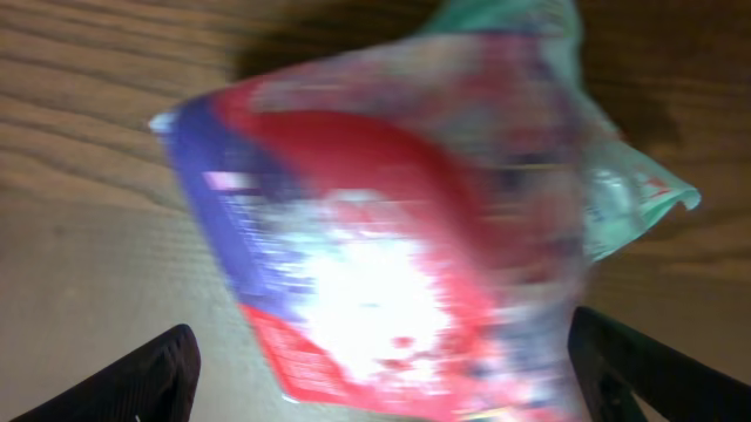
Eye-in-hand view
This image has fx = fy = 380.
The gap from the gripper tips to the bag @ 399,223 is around 3.2 cm.
